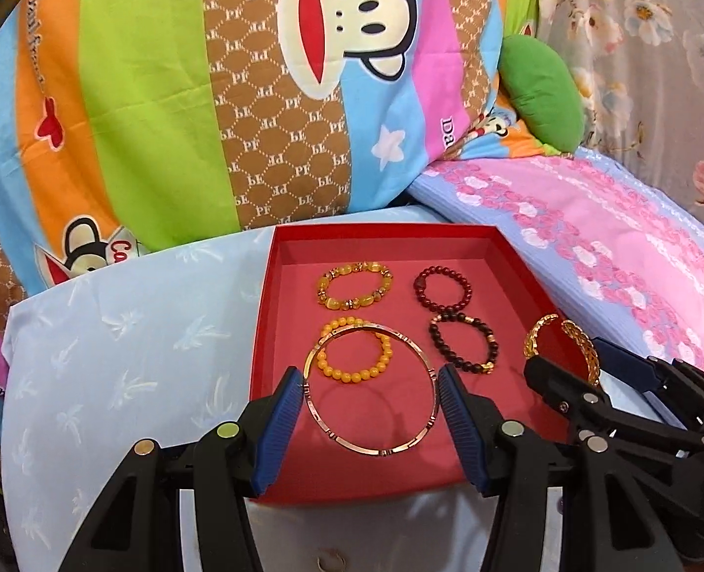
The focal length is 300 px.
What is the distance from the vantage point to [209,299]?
11.01 inches

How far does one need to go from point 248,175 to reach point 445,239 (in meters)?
0.23

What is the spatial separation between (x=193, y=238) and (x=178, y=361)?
0.15 metres

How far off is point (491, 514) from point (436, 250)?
10.37 inches

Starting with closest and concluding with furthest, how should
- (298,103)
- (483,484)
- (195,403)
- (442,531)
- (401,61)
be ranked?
(483,484) < (442,531) < (195,403) < (298,103) < (401,61)

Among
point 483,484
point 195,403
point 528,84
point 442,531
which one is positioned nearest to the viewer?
point 483,484

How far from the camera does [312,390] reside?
217 millimetres

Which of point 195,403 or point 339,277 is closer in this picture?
point 195,403

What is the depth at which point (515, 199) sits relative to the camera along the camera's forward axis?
38.1 centimetres

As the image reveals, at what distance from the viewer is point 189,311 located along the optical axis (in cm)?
26.7

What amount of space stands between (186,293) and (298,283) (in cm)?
12.0

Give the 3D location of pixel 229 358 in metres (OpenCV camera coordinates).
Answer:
(-0.102, 0.060, 0.234)

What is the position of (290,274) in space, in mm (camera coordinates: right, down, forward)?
(-63, -12, 306)

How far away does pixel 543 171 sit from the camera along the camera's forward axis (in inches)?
19.03

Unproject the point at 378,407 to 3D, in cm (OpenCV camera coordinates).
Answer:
(1.9, 8.8, 20.8)

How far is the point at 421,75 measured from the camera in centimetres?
35.2

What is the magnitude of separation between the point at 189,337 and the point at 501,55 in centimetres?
82.5

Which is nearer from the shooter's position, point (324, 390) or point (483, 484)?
point (483, 484)

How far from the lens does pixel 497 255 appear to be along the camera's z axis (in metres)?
0.31

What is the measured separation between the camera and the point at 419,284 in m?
0.29

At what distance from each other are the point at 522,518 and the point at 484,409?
4.3cm

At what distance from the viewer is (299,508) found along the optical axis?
0.15 m
